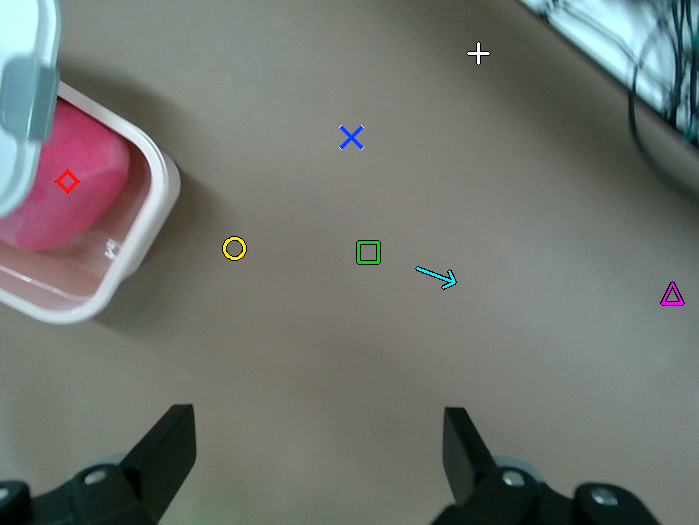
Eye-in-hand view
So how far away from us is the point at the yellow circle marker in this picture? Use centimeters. 60.5 centimetres
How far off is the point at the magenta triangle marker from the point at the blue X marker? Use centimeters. 56.0 centimetres
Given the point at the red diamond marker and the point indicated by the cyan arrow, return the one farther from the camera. the point indicated by the cyan arrow
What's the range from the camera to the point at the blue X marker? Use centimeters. 58.9 centimetres
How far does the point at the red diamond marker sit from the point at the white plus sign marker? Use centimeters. 53.4 centimetres
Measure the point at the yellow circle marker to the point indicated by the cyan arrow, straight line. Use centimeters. 32.8 centimetres
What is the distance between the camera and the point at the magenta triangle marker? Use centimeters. 66.3 centimetres
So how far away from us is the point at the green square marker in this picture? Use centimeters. 61.9 centimetres
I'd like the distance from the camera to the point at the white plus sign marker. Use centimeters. 58.1 centimetres
